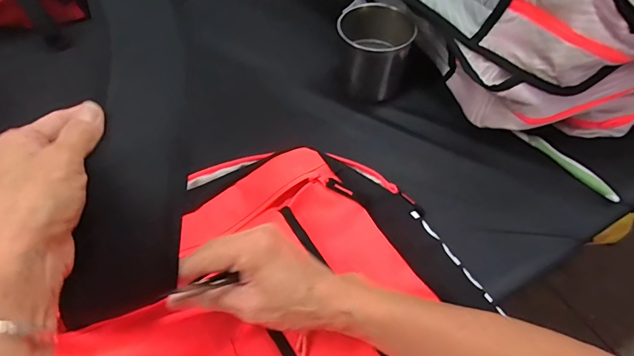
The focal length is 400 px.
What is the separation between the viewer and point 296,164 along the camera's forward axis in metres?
0.43

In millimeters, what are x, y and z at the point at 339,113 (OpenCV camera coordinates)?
(30, -90, 563)

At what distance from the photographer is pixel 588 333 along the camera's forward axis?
115.8 cm

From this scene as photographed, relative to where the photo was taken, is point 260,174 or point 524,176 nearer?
point 260,174

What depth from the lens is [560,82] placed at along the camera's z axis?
0.44m

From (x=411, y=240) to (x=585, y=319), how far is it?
3.484 feet

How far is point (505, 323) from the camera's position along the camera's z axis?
0.998 feet

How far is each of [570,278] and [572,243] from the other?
36.51 inches

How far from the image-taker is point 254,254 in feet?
0.92

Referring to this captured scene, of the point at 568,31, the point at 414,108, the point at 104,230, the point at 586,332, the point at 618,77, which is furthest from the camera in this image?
the point at 586,332

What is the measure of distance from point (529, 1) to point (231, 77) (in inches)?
15.03

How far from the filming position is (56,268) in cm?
23.0

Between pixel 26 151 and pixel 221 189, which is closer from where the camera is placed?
pixel 26 151

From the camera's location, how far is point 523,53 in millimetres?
449

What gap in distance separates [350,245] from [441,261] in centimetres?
9.1

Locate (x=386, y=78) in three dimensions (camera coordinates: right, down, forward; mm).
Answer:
(95, -137, 559)

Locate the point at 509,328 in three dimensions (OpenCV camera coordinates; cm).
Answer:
(14.2, 11.2, 30.1)

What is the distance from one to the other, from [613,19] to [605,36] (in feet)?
0.06

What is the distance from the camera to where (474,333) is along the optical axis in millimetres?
297

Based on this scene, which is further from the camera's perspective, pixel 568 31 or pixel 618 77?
pixel 618 77

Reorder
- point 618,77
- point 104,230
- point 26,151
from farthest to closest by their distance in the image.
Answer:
point 618,77 > point 104,230 > point 26,151

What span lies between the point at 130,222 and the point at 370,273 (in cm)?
23.2

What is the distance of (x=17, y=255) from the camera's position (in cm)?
20.4
